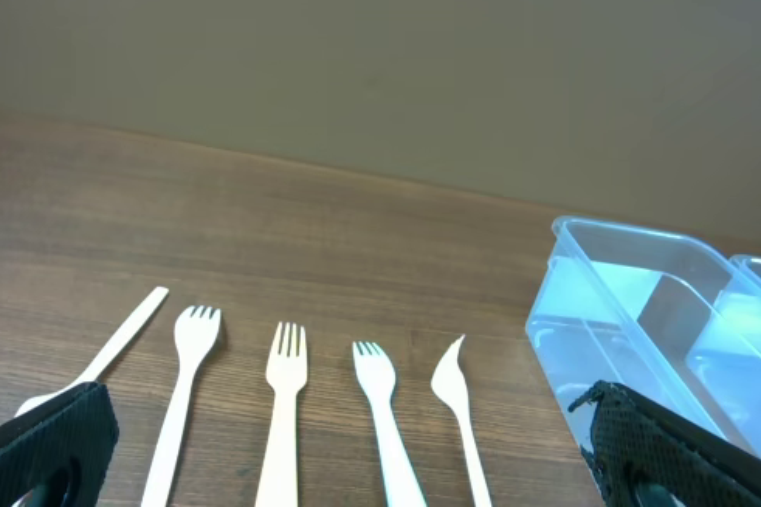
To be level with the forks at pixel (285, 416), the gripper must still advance 14 cm.
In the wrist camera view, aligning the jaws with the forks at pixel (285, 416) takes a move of 4 cm left and 15 cm down.
